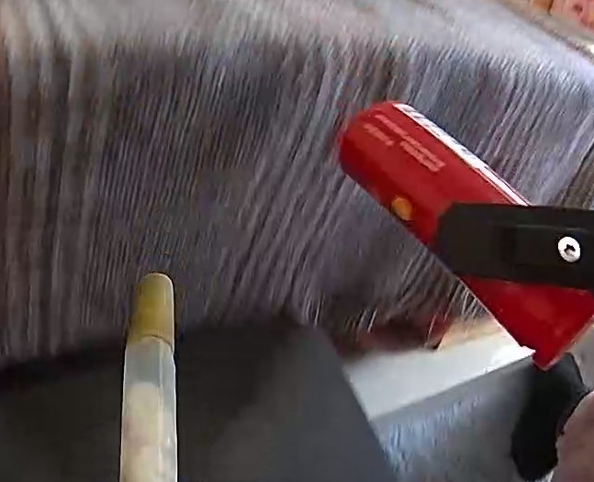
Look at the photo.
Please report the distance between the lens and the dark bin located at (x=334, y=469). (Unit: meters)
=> 0.230 m.
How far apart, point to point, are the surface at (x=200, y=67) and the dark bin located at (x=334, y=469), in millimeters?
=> 169 mm.
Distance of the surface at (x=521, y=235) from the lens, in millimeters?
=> 122 mm.
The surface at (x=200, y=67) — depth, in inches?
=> 6.7 in.
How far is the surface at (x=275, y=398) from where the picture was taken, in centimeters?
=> 25.1 cm.
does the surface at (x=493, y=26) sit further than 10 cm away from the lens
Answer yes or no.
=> Yes.
